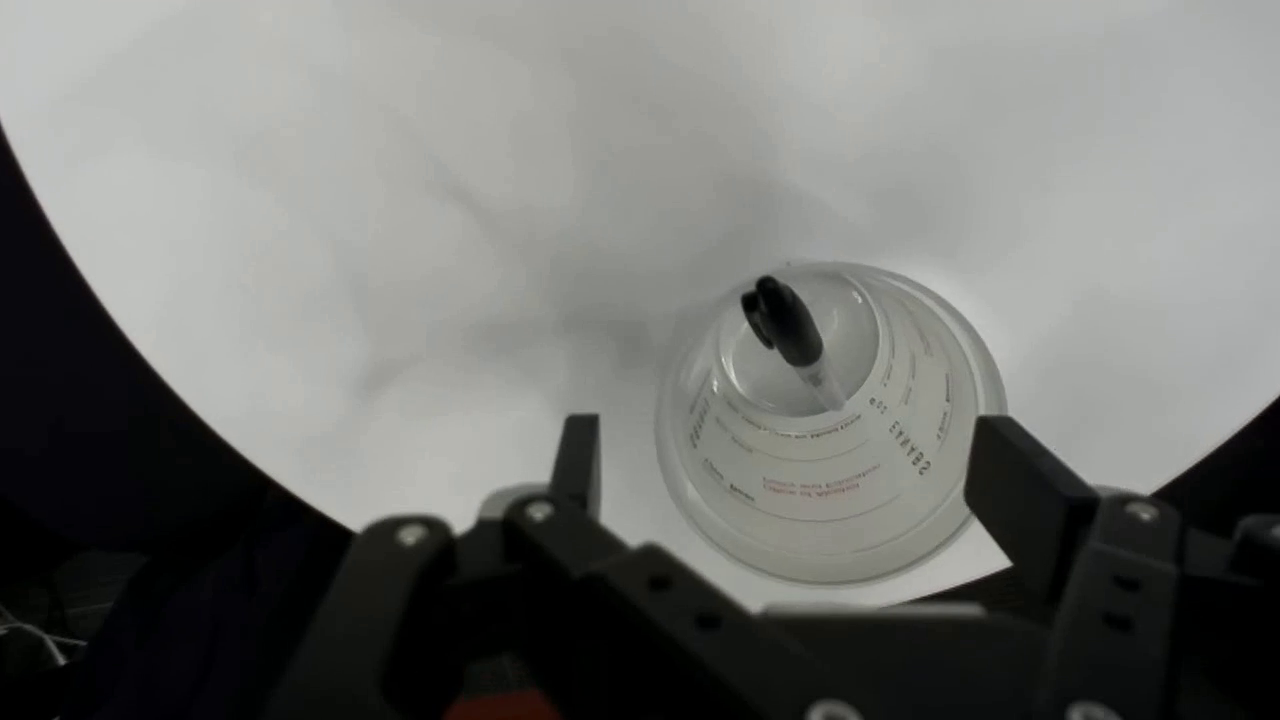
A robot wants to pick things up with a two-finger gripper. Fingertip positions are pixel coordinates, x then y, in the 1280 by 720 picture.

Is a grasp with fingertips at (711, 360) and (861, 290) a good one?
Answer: Yes

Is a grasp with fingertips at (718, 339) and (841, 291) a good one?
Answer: Yes

